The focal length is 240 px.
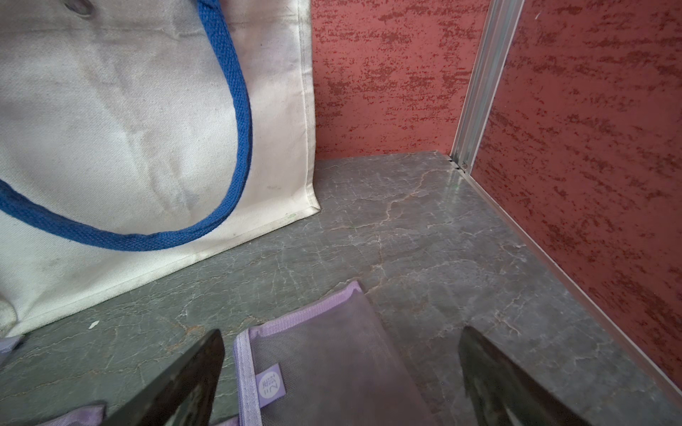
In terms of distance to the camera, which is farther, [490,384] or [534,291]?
[534,291]

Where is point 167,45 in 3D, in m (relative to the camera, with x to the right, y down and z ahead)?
(-0.115, -0.103, 0.162)

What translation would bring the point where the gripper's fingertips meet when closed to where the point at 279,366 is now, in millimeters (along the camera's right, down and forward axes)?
(-45, 65, 90)

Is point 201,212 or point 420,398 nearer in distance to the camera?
point 420,398

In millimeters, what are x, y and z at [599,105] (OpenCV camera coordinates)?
(281, -102, 254)

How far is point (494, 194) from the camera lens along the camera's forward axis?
0.42 meters

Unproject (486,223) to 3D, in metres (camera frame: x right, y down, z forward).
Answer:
(0.191, 0.018, 0.304)

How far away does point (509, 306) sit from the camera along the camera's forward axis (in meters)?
0.22

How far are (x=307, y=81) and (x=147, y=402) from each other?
0.806 ft

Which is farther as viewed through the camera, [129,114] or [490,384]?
[129,114]

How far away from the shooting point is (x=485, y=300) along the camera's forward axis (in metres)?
0.22

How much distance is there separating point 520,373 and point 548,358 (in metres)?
0.17

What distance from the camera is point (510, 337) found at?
198mm

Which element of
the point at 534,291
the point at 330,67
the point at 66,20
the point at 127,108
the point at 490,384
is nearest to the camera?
the point at 490,384

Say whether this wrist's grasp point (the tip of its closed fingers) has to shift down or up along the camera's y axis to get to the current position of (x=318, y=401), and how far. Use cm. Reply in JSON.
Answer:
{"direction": "down", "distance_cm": 7.7}

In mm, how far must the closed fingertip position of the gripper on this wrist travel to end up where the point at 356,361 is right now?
112

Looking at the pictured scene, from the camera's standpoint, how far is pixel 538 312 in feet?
0.70

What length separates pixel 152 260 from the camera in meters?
0.25

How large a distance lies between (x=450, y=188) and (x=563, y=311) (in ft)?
0.63

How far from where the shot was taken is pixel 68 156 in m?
0.16

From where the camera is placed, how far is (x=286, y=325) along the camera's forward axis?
0.689 ft

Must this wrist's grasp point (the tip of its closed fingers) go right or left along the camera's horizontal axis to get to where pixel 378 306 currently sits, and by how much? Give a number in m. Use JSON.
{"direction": "right", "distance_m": 0.039}

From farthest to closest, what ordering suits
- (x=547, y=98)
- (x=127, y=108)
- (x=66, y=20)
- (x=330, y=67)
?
(x=330, y=67) > (x=547, y=98) > (x=127, y=108) > (x=66, y=20)

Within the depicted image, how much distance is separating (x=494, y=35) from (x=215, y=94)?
0.42 meters

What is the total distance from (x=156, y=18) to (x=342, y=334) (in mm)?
249

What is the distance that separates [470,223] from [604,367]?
0.16m

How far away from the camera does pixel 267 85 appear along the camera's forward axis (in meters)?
0.22
